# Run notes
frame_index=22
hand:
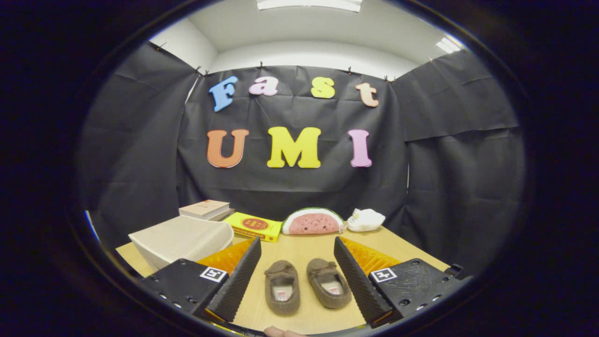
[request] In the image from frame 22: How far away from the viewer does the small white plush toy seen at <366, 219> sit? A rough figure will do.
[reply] It's about 68 cm away.
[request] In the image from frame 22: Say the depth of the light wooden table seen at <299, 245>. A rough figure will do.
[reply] It's 56 cm away.
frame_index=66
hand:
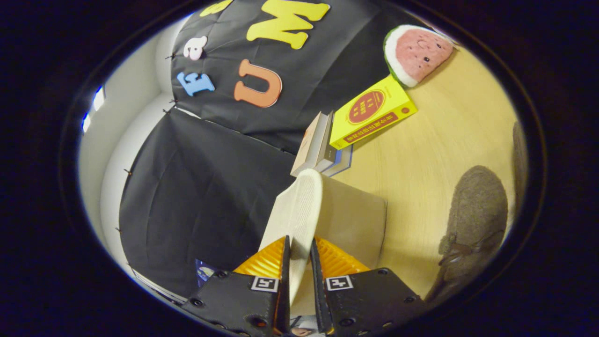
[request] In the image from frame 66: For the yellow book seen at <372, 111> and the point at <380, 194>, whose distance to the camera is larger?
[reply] The yellow book seen at <372, 111> is deeper.
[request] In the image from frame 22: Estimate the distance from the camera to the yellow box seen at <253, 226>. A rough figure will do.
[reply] 61 cm, roughly.
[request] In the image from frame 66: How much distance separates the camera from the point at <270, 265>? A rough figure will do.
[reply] 8 cm, roughly.
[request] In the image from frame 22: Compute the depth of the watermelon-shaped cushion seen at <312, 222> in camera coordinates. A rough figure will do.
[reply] Somewhere near 67 cm.
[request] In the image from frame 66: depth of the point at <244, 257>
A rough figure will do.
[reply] Roughly 90 cm from the viewpoint.
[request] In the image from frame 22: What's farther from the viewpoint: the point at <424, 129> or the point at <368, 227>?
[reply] Looks like the point at <424, 129>.
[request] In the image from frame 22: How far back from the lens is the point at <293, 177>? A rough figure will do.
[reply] Somewhere near 100 cm.
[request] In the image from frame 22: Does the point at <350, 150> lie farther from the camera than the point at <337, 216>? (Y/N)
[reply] Y
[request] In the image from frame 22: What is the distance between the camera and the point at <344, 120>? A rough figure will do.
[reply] I'd say 104 cm.
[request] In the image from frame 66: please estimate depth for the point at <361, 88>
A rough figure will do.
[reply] Looks like 56 cm.
